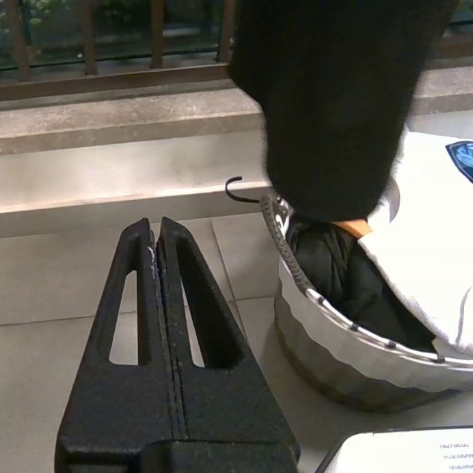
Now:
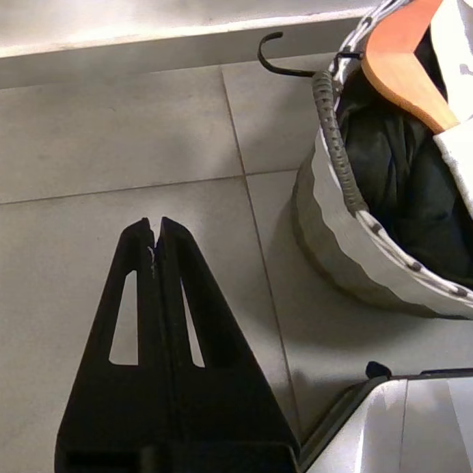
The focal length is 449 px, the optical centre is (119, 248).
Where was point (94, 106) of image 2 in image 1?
[107, 248]
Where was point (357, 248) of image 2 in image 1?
[317, 329]
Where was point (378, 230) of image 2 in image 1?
[322, 301]
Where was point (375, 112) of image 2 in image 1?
[316, 229]
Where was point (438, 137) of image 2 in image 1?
[360, 240]
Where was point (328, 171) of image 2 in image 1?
[283, 265]
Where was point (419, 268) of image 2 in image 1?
[356, 327]
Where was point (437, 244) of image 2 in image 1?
[375, 317]
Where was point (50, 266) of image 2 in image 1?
[65, 374]
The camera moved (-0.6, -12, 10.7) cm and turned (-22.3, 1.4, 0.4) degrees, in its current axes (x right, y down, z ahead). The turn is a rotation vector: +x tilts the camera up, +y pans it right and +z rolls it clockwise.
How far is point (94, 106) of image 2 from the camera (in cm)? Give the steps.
Match in image 1: (107, 248)
Lens distortion: small
Without the rotation = (107, 248) rotated by (22.3, -1.4, -0.4) degrees = (94, 64)
Disparity in y = 64 - 106 = -42 px
Pixels from centre = 64 - 248 = -184 px
Depth = (focal length × move down - pixels from centre × move ahead) / disparity = (449 × (-12) - (-184) × 10.7) / (-42) = (-5388 - (-1968.8)) / (-42) = -3419.2 / (-42) = 81.4 cm
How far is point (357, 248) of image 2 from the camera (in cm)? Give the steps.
Match in image 1: (317, 329)
Lens distortion: small
Without the rotation = (317, 329) rotated by (22.3, -1.4, -0.4) degrees = (305, 151)
Disparity in y = 151 - 248 = -97 px
Pixels from centre = 151 - 248 = -97 px
Depth = (focal length × move down - pixels from centre × move ahead) / disparity = (449 × (-12) - (-97) × 10.7) / (-97) = (-5388 - (-1037.9)) / (-97) = -4350.1 / (-97) = 44.8 cm
